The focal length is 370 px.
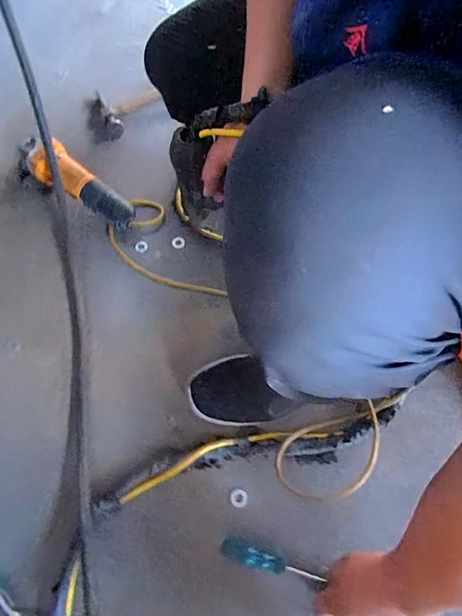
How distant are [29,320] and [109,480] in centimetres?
31.0

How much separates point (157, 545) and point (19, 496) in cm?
21.4

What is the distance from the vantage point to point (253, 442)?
559 mm

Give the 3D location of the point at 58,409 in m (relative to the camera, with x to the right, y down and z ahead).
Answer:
(-0.278, 0.164, 0.589)

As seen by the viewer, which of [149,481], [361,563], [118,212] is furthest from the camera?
[118,212]

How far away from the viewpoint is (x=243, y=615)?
1.542 ft

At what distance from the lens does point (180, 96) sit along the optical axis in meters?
0.616

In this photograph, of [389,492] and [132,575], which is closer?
[132,575]

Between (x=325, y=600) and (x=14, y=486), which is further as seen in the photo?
(x=14, y=486)

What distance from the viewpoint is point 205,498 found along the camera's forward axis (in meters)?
0.532

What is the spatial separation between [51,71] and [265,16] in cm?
68.4

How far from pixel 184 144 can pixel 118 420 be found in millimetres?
420

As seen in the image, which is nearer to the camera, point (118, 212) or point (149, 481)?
point (149, 481)

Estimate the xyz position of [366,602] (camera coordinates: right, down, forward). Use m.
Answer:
(0.148, 0.322, 0.399)

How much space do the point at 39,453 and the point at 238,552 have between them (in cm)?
32.7

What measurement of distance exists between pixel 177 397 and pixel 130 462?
0.114 meters

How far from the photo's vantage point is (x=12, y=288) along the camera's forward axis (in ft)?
2.168

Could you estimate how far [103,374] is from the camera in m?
0.602

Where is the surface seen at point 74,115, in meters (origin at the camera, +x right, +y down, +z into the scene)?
(-0.364, -0.447, 0.848)

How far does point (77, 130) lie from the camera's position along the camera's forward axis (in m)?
0.835

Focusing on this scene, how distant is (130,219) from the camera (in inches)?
27.80

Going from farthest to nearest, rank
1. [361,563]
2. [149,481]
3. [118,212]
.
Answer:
1. [118,212]
2. [149,481]
3. [361,563]

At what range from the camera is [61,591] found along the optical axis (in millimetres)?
466
